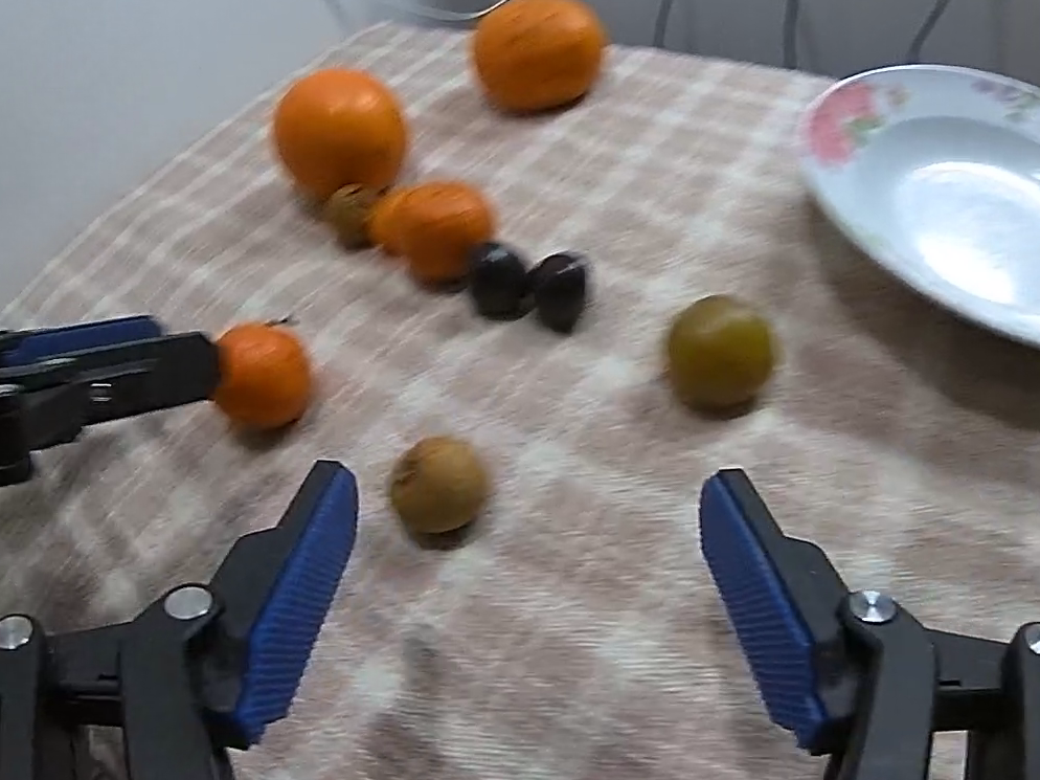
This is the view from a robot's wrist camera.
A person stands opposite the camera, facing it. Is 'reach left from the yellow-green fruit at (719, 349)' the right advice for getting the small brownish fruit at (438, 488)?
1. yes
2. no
2
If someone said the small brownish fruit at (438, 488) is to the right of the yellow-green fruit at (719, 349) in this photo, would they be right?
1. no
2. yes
1
